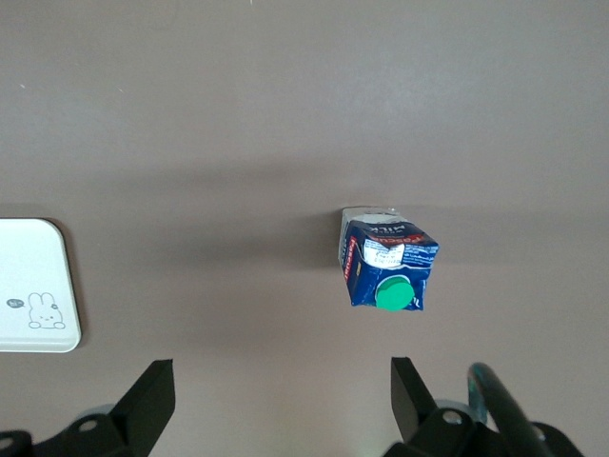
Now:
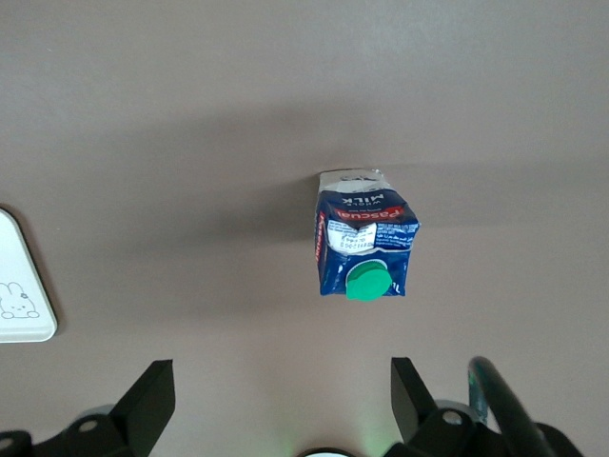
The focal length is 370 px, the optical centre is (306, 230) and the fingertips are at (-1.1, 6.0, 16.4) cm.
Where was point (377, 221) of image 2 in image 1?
[404, 243]
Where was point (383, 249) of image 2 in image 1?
[408, 266]
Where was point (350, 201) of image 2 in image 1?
[376, 229]
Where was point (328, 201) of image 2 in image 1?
[359, 227]
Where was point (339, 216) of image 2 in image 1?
[371, 238]
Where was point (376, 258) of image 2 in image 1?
[402, 274]
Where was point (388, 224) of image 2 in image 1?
[414, 245]
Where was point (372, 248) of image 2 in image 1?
[399, 264]
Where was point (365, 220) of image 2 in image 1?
[392, 243]
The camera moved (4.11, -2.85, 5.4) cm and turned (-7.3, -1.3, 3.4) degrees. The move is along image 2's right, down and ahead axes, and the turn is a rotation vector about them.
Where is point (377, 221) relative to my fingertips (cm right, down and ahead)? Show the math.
Same point in image 1: (404, 243)
Lens distortion: small
Without the rotation = (404, 243) rotated by (7.3, 1.3, -3.4) degrees = (413, 190)
Disparity in x = 413 - 377 = 36 px
Pixels from centre = 413 - 306 = 107 px
Depth = (focal length * move right - pixels from centre * move ahead) / disparity = (370 * 4.11 - 107 * 5.4) / 36 = (1520.7 - 577.8) / 36 = 942.9 / 36 = 26.2 cm
Right of the camera = (x - centre x) * depth / focal length = (377 - 306) * 26.2 / 370 = 5.0 cm
Down from the camera = (y - centre y) * depth / focal length = (221 - 230) * 26.2 / 370 = -0.6 cm
Offset = (right, down, depth) - fingertips = (5.0, -0.6, 26.2) - (-1.1, 6.0, 16.4) = (6.1, -6.6, 9.8) cm
Would the fingertips close on that exact spot? no
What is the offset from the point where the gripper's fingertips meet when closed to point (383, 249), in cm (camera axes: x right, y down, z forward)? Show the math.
Same point in image 1: (408, 266)
Lens distortion: small
Without the rotation = (408, 266) rotated by (7.3, 1.3, -3.4) degrees = (417, 212)
Disparity in y = 212 - 249 = -37 px
Pixels from centre = 212 - 230 = -18 px
Depth = (focal length * move down - pixels from centre * move ahead) / disparity = (370 * (-2.85) - (-18) * 5.4) / (-37) = (-1054.5 - (-97.2)) / (-37) = -957.3 / (-37) = 25.9 cm
Right of the camera = (x - centre x) * depth / focal length = (383 - 306) * 25.9 / 370 = 5.4 cm
Down from the camera = (y - centre y) * depth / focal length = (249 - 230) * 25.9 / 370 = 1.3 cm
Offset = (right, down, depth) - fingertips = (5.4, 1.3, 25.9) - (-1.1, 6.0, 16.4) = (6.5, -4.7, 9.5) cm
Would the fingertips close on that exact spot? no
